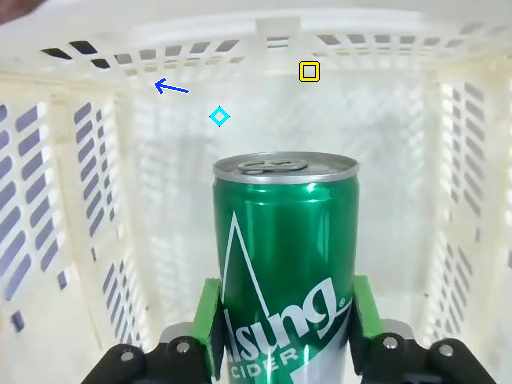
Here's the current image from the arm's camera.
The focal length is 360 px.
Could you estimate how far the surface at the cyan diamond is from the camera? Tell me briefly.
Around 25.0cm.
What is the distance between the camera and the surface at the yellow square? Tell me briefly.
I'd estimate 23.6cm.
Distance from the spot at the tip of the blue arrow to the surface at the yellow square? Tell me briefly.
About 10.5cm, straight-line.
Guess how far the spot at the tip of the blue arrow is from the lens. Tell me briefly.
Its depth is about 23.6cm.
